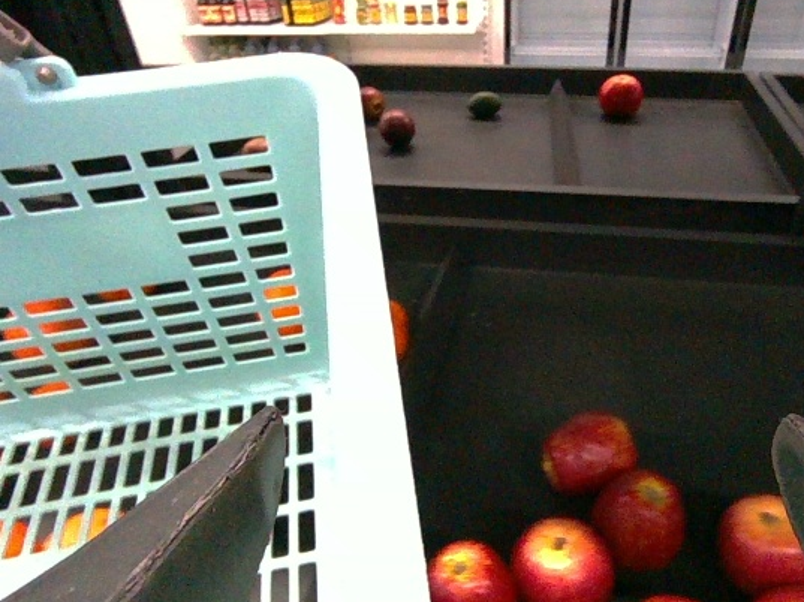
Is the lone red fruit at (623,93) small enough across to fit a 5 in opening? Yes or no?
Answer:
yes
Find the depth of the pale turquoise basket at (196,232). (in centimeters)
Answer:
about 31 cm
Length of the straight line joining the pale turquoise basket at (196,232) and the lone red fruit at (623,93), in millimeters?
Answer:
about 1080 mm
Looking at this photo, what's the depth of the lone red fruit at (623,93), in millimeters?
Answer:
about 1219 mm
